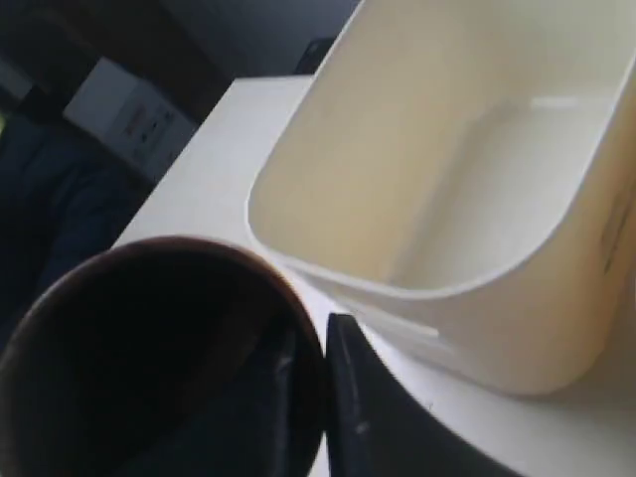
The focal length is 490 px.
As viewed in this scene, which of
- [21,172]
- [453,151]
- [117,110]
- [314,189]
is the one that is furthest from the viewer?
[117,110]

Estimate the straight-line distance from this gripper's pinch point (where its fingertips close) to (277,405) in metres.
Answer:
0.04

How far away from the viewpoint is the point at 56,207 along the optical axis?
2.565 ft

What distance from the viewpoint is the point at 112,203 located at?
80.5 cm

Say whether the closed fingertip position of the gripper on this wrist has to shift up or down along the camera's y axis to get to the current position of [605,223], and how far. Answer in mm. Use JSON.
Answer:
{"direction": "up", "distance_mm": 29}

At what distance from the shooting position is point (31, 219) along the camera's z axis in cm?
77.3

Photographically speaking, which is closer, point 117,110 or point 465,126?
point 465,126

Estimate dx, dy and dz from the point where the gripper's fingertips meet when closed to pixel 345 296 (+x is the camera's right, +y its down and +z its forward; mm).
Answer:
(14, 6, 113)

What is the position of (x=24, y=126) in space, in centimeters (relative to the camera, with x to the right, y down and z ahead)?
(-47.0, -14.6, 79.7)

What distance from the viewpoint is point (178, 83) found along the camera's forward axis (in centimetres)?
166.4

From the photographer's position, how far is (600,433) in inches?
9.97

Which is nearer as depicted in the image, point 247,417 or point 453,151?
point 247,417

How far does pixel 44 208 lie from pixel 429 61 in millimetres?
661

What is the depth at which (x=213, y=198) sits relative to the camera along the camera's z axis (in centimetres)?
61.3

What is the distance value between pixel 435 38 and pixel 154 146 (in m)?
1.30

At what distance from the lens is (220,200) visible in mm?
601

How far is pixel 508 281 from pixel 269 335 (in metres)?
0.11

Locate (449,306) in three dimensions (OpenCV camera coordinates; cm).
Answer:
(5.2, 3.5, 19.2)

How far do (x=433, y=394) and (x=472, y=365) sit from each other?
0.06 m

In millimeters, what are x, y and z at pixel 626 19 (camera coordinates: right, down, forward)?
(200, -128, 319)

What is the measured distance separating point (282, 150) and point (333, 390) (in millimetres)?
221

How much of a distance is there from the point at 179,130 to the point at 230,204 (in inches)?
42.85

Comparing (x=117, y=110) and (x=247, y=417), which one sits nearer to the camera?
(x=247, y=417)

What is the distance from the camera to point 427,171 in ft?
1.29

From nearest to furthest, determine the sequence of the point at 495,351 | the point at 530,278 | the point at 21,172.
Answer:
the point at 530,278, the point at 495,351, the point at 21,172

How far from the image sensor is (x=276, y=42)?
1458 millimetres

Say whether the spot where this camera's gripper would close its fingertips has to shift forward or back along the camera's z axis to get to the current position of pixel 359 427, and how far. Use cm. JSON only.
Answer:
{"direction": "back", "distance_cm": 4.9}
